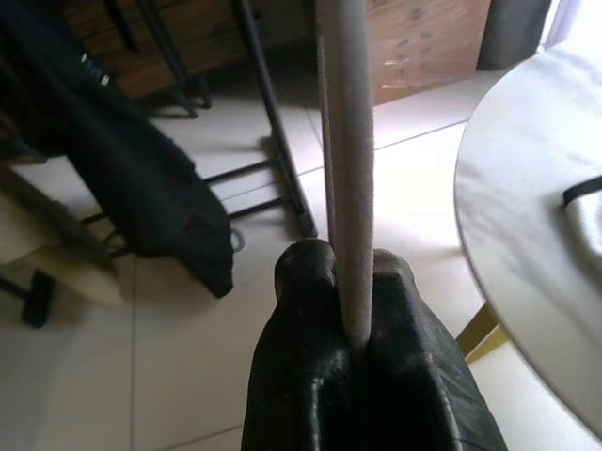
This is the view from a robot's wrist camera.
Depth reading at the spot at 544,424 in millimetres? No need to be exact. Just the number.
579

I need to know which is nearer the camera, the spot at 186,343 or the spot at 502,285.
spot at 502,285

The spot at 502,285 is how far from the spot at 423,219 in millimetres? No need to be exact. Just the number.
570

Estimate how far the spot at 494,53 lies from the spot at 150,319 in the physical scene. In millimetres, please. No need to be exact. Just the number.
1066

Say which is more distant from the camera: the spot at 423,219 or the spot at 569,187.
spot at 423,219

between the spot at 150,319 and the spot at 494,53 which is further from camera
spot at 494,53

Any idea how far the spot at 569,187 is from the spot at 186,343 in millimetres? No need to be exact. Just the number.
722

